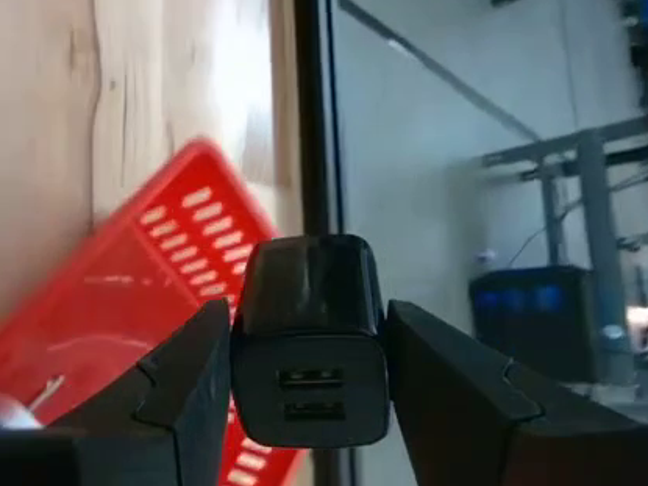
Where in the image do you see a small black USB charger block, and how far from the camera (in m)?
(311, 322), 0.099 m

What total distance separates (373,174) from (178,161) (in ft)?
5.980

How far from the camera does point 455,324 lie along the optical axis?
7.528 ft

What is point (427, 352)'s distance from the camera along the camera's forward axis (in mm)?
85

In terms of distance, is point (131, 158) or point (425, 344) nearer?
point (425, 344)

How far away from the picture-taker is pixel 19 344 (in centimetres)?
17.2

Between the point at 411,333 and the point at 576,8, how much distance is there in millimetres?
5646

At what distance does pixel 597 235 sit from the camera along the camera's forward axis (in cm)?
242.4

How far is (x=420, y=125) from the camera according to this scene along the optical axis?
2.313 metres

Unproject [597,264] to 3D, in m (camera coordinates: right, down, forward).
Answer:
(1.191, 0.095, 2.374)

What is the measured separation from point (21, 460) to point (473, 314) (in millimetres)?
2516

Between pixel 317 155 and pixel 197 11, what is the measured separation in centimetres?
10.3

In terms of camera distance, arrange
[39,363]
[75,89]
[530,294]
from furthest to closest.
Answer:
[530,294], [75,89], [39,363]

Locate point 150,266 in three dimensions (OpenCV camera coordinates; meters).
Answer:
(-0.075, 0.010, 0.213)

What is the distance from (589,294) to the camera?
7.225 feet

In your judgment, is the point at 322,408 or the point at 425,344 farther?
the point at 322,408

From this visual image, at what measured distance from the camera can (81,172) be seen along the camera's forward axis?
0.643 feet

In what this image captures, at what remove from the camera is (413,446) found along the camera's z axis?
0.092 m
